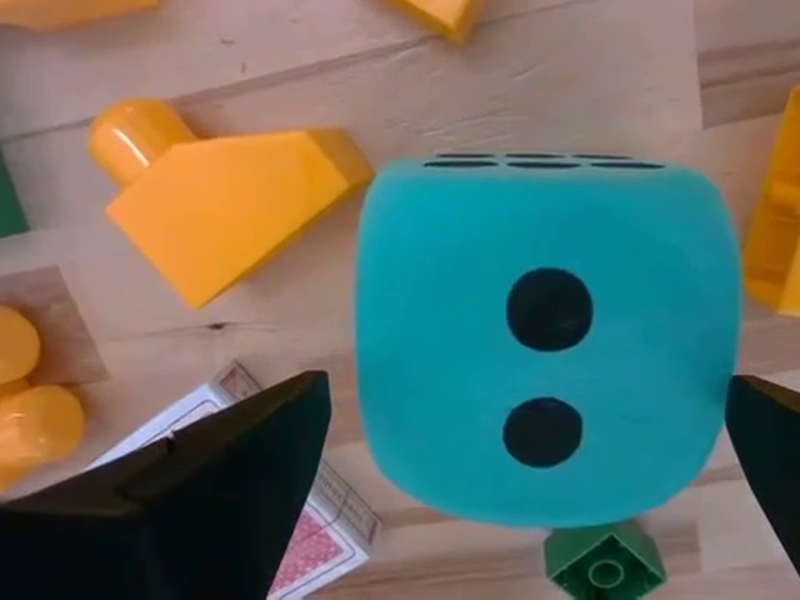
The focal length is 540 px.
Q1. Under the convention that brightness falls off with distance from the lens in a depth image, which object shows up more dimly, the small green brick @ (605, 564) or the cyan die @ (547, 357)?
1. the small green brick 2. the cyan die
A1. 1

Q2. If the two objects were actually the same size, which would look smaller in the image, the small green brick @ (605, 564) or the cyan die @ (547, 357)?
1. the cyan die 2. the small green brick
A2. 2

Q3. To centre the small green brick @ (605, 564) in the frame, would a left or right pan of the camera help?
1. right 2. left
A3. 1

Q4. Should the camera pan right to bring the small green brick @ (605, 564) to the centre of the shot?
1. no 2. yes
A4. 2

